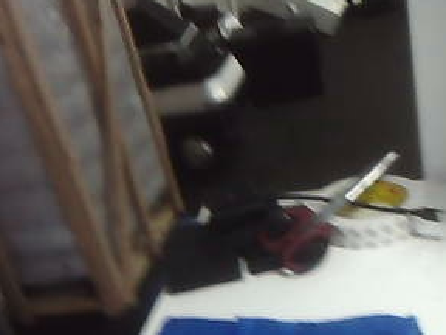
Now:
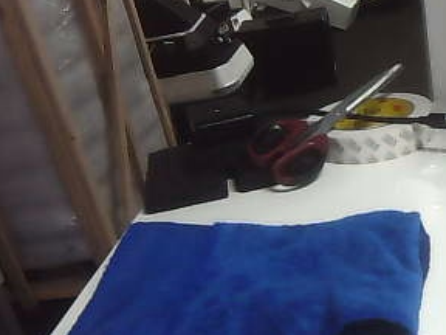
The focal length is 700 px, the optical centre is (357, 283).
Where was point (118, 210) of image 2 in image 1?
[114, 229]
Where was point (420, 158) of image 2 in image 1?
[413, 246]
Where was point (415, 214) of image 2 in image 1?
[412, 320]
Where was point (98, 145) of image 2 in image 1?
[94, 164]
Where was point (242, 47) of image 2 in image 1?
[231, 58]
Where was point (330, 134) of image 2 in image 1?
[333, 221]
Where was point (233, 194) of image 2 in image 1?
[246, 277]
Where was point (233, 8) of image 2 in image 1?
[220, 12]
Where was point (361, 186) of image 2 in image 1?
[363, 275]
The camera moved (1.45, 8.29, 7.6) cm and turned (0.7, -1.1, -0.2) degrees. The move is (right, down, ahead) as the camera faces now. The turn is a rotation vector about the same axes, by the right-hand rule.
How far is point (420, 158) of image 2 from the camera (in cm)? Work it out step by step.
In image 1: (413, 246)
Lens distortion: small
Corrected for the turn = (413, 246) rotated by (-0.7, 1.1, 0.2) degrees = (427, 255)
Disparity in y = 255 − 158 = 97 px
Pixels from centre = 255 − 283 = -28 px
Depth = (focal length × move down − pixels from centre × move ahead) / disparity = (700 × 8.29 − (-28) × 7.6) / 97 = (5803 − (-212.8)) / 97 = 6015.8 / 97 = 62.0 cm
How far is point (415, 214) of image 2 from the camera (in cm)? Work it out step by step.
In image 1: (412, 320)
Lens distortion: small
Corrected for the turn = (412, 320) rotated by (-0.7, 1.1, 0.2) degrees = (425, 329)
Disparity in y = 329 − 214 = 115 px
Pixels from centre = 329 − 283 = 46 px
Depth = (focal length × move down − pixels from centre × move ahead) / disparity = (700 × 8.29 − 46 × 7.6) / 115 = (5803 − 349.6) / 115 = 5453.4 / 115 = 47.4 cm
